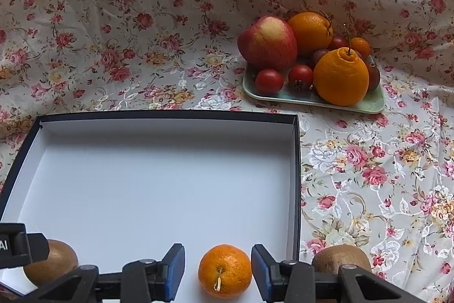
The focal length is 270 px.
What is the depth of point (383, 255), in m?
0.207
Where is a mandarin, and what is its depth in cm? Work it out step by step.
Pixel: (225, 271)
Edge pixels: (220, 244), (228, 299)
Size in pixels = sqrt((228 - 220)^2 + (299 - 244)^2) = 56 px
Physical size: about 4.1 cm
Depth = focal length * physical size / size in pixels = 270 * 4.1 / 56 = 19.8 cm
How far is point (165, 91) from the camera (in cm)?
34.3
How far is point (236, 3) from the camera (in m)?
0.337
